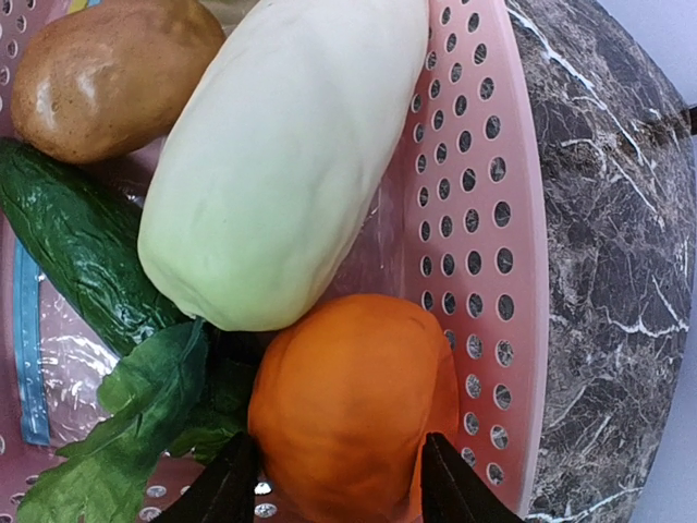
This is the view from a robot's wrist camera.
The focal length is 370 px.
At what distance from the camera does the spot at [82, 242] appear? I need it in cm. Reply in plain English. Depth: 10.4 cm.
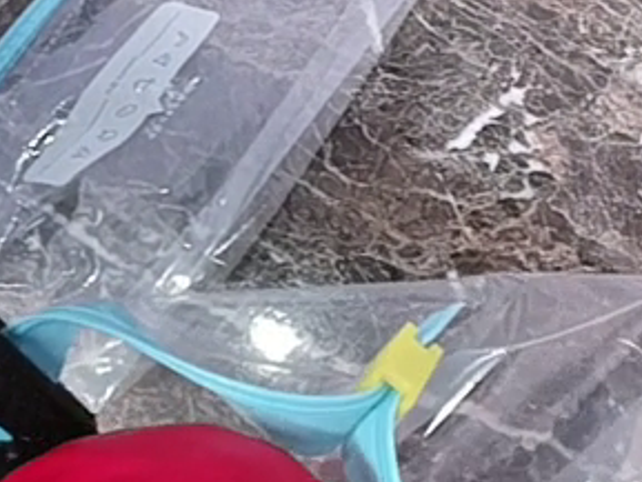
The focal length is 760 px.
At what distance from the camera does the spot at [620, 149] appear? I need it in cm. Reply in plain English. Depth: 26.1 cm.
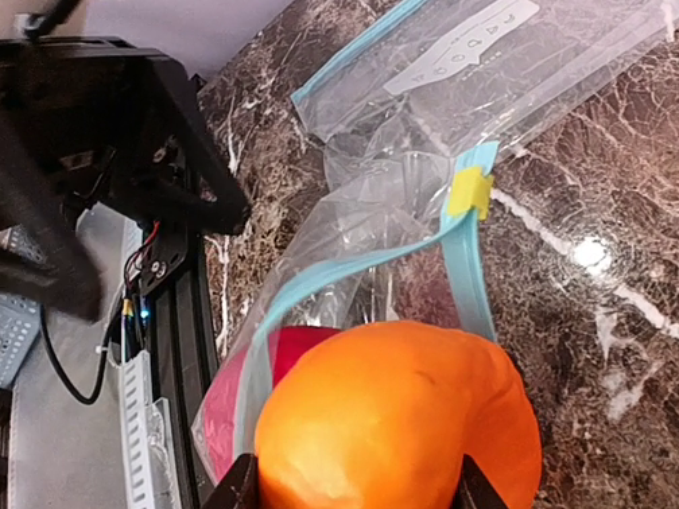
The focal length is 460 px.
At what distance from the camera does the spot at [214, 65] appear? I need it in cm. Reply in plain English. Depth: 52.0 cm.
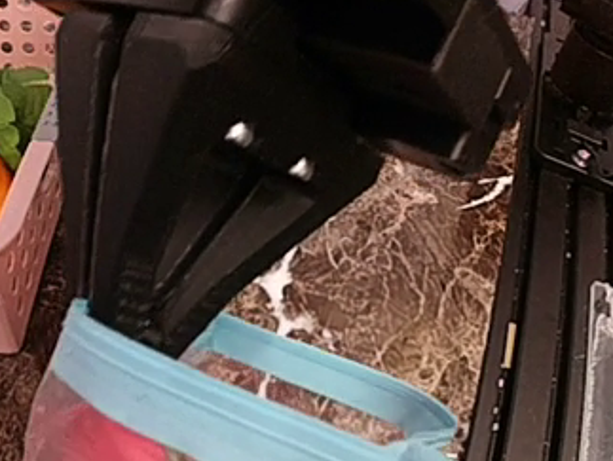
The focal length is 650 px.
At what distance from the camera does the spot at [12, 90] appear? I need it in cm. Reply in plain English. Depth: 27.9 cm.
